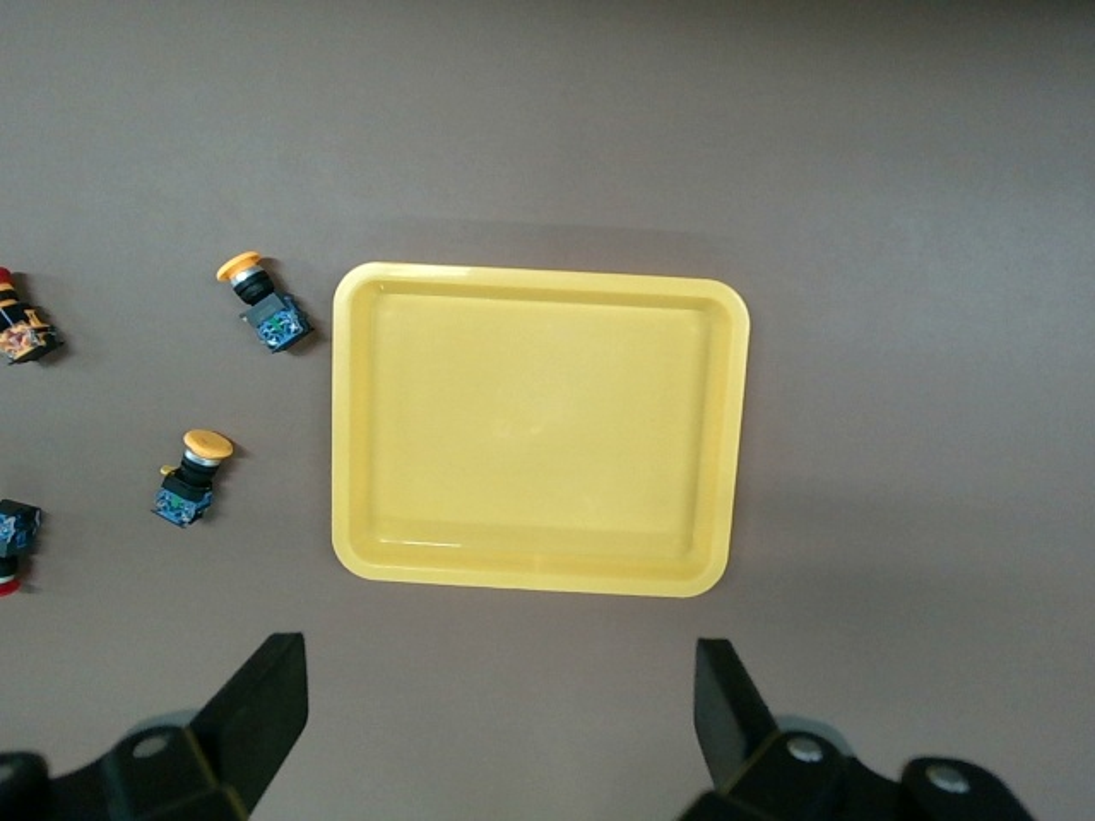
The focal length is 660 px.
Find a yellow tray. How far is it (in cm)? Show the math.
Pixel: (538, 423)
Endpoints: (332, 419), (738, 440)
Span in pixels = sqrt((738 - 332)^2 + (440 - 419)^2) = 407 px
Physical span ≈ 33.3 cm
Depth = focal length * physical span / span in pixels = 660 * 33.3 / 407 = 54.0 cm
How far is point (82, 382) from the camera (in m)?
0.573
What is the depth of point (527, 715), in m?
0.601
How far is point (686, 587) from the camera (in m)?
0.559
